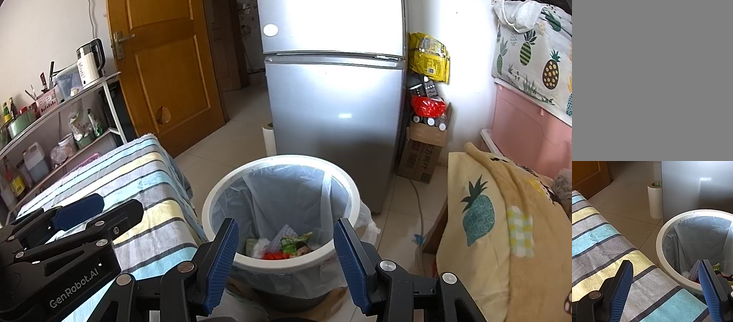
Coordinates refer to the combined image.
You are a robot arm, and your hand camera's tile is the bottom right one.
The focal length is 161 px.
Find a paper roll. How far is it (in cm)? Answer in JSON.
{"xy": [655, 200], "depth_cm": 109.7}
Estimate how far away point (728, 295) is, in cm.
7.5
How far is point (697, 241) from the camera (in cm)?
44.3
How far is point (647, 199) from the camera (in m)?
1.430
